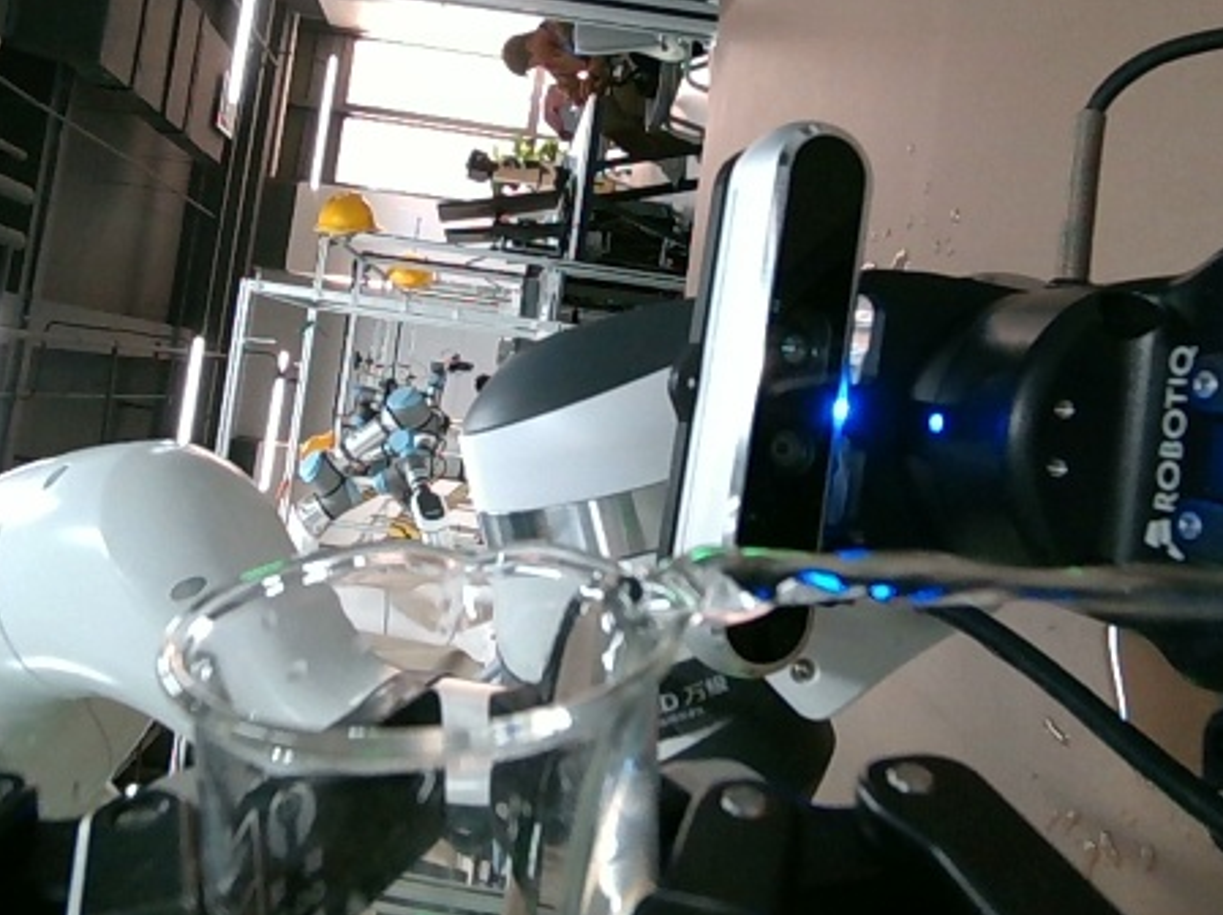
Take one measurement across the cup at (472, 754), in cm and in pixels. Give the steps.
Real size ≈ 4.7 cm
Edges: (197, 754), (655, 754)
Apparent size = 655 − 197 = 458 px
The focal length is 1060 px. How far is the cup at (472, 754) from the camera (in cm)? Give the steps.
Distance = focal length × real size / apparent size = 1060 × 4.7 / 458 = 10.9 cm
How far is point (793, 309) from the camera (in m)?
0.209
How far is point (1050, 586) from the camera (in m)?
0.191
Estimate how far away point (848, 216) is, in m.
0.212
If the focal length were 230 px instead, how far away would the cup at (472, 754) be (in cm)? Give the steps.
Distance = focal length × real size / apparent size = 230 × 4.7 / 458 = 2.4 cm
